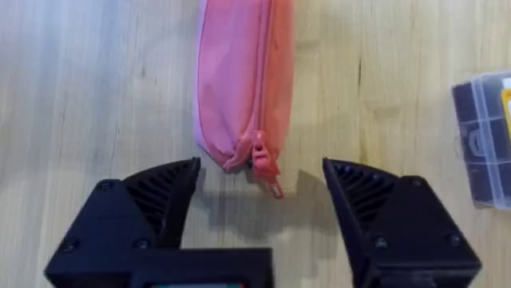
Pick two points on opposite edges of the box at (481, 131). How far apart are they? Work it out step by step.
Real size: about 13.5 cm
Opposite edges: (481, 74), (481, 206)
Apparent size = 206 - 74 = 132 px
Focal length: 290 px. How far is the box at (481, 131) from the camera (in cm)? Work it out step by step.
Distance = focal length * real size / apparent size = 290 * 13.5 / 132 = 29.7 cm
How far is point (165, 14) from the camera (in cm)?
27.5
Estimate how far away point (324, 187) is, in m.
0.29
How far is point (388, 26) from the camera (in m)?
0.31
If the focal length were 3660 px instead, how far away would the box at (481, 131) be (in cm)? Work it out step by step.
Distance = focal length * real size / apparent size = 3660 * 13.5 / 132 = 374.3 cm
